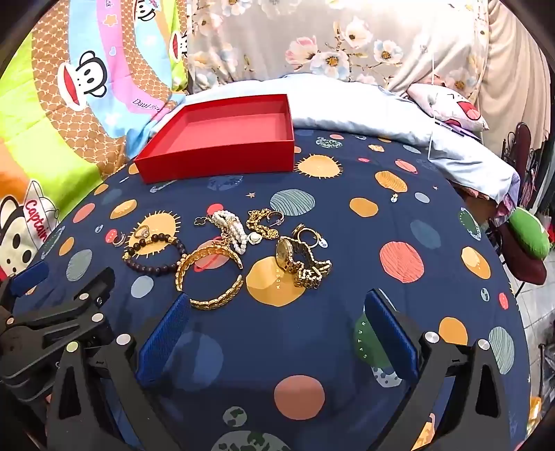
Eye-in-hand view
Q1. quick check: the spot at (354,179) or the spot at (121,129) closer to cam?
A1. spot at (354,179)

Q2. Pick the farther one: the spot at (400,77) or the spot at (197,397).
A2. spot at (400,77)

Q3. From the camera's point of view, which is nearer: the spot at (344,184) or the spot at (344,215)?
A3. spot at (344,215)

